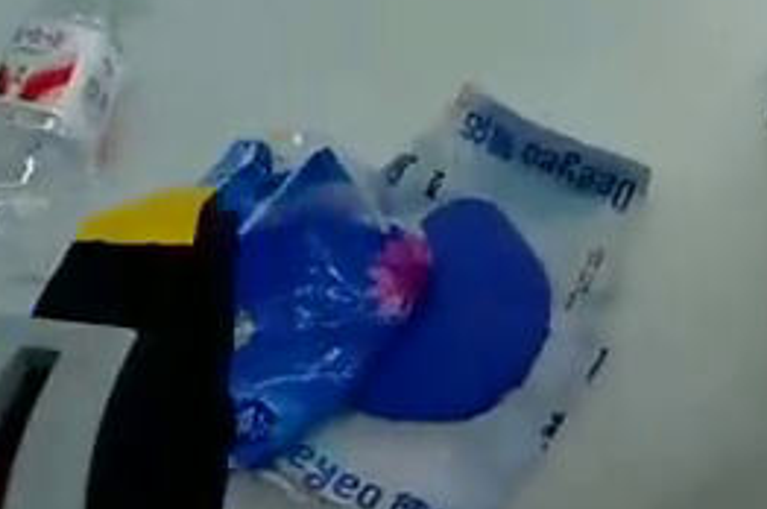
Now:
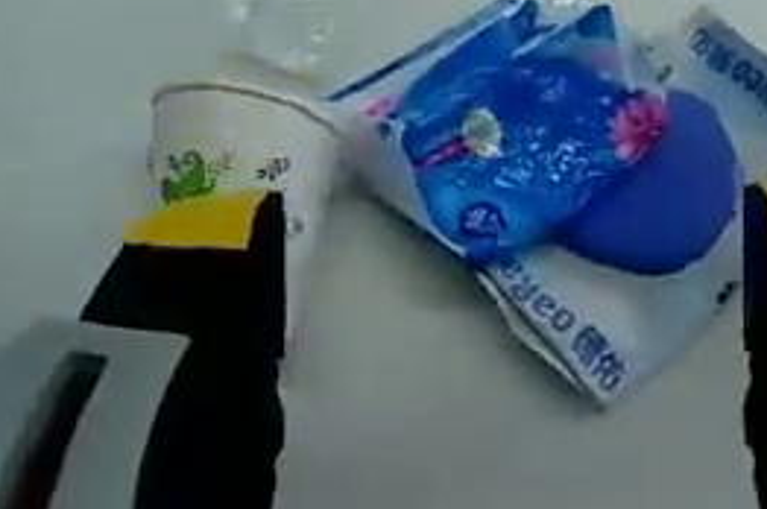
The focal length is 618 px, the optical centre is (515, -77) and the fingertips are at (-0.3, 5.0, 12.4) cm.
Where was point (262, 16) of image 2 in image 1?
[6, 220]
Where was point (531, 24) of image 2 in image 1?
[268, 173]
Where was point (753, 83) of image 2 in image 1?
[549, 164]
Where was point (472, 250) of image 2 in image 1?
[247, 456]
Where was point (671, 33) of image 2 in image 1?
[437, 129]
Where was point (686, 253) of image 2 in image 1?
[498, 386]
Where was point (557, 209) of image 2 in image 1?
[328, 386]
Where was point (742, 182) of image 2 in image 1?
[553, 293]
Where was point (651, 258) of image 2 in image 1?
[458, 403]
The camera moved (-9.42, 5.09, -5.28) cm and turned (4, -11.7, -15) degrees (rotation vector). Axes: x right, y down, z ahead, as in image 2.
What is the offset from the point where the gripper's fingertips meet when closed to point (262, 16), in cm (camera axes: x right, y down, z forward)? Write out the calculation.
Same point in image 1: (6, 220)
Lens distortion: too large to triangulate
Estimated depth ≈ 25.3 cm
Right of the camera ≈ -11.1 cm
Down from the camera ≈ 4.1 cm
Offset = (right, down, depth) - fingertips = (-11.1, 4.1, 25.3) - (-0.3, 5.0, 12.4) = (-10.8, -0.9, 12.9) cm
Between the fingers? no
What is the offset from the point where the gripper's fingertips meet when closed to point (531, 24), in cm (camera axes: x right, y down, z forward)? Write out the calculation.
Same point in image 1: (268, 173)
Lens distortion: too large to triangulate
Estimated depth ≈ 30.3 cm
Right of the camera = (x - centre x) × depth / focal length = (531 - 515) × 30.3 / 618 = 0.8 cm
Down from the camera = (y - centre y) × depth / focal length = (24 - (-77)) × 30.3 / 618 = 5.0 cm
Offset = (right, down, depth) - fingertips = (0.8, 5.0, 30.3) - (-0.3, 5.0, 12.4) = (1.1, 0.0, 17.9) cm
Between the fingers? no
